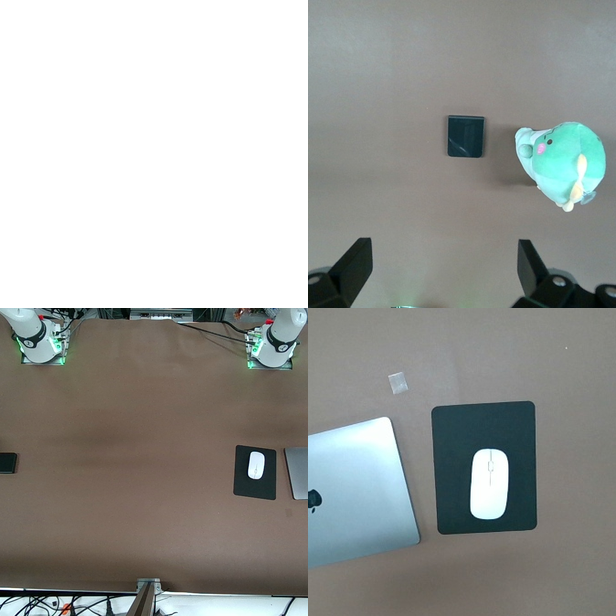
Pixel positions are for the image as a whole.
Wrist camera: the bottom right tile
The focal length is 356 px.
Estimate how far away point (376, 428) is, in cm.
55.3
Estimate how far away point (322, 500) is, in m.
0.570
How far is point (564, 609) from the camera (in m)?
0.599
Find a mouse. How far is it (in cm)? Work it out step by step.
Position in the image: (488, 485)
Opposite edges: (487, 519), (491, 449)
Size in the image = sqrt((491 - 487)**2 + (519 - 449)**2) = 70 px
Real size ~ 11.3 cm
Depth = focal length * real size / size in the image = 356 * 11.3 / 70 = 57.5 cm
